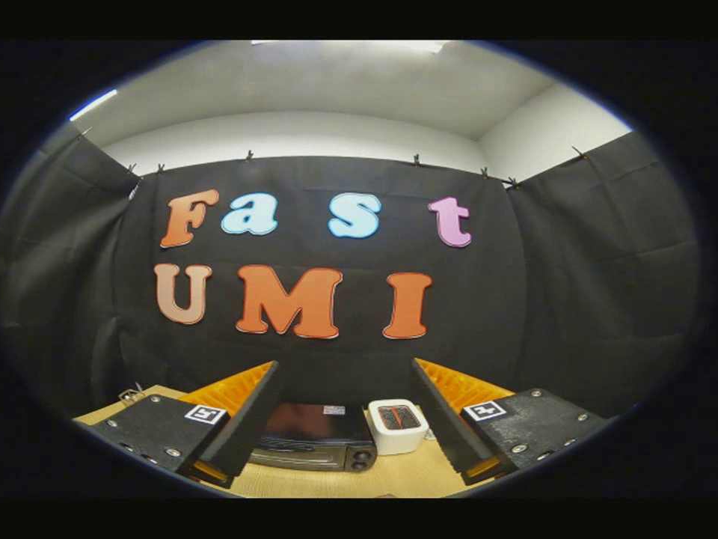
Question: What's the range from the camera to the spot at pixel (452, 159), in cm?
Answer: Seen from the camera, the spot at pixel (452, 159) lies at a depth of 156.0 cm.

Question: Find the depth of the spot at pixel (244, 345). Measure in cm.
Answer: The spot at pixel (244, 345) lies at roughly 71.8 cm from the camera.

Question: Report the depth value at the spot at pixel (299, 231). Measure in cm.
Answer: From where the picture was taken, the spot at pixel (299, 231) is about 78.6 cm away.

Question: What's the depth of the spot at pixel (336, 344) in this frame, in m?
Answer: The z-distance from the camera to the spot at pixel (336, 344) is 0.742 m.

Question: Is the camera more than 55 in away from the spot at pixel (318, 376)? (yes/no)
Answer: No.

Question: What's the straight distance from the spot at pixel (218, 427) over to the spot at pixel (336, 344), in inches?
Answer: Between the spot at pixel (218, 427) and the spot at pixel (336, 344), the distance is 28.2 in.

